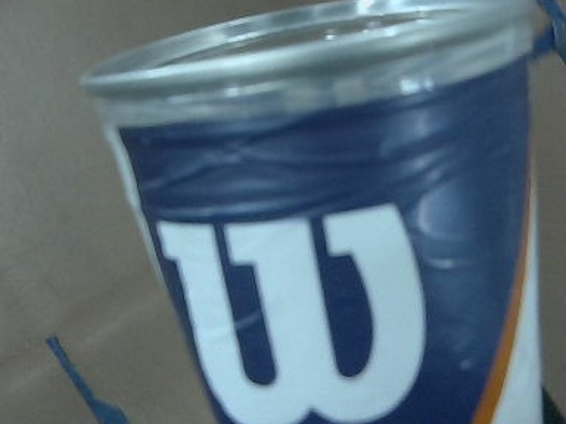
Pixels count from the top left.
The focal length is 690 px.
The 3D distance between point (453, 109) and the bucket at (332, 293) comes to 4 cm.
From the lens, point (513, 234) is about 12 cm away.
Looking through the camera, the bucket at (332, 293) is about 11 cm away.
Between point (453, 109) and point (77, 181), the one more in the foreground is point (453, 109).
In camera coordinates, point (192, 72) has a depth of 11 cm.
From the lens, point (304, 361) is about 12 cm away.
From where the picture was taken, point (417, 351) is about 12 cm away.
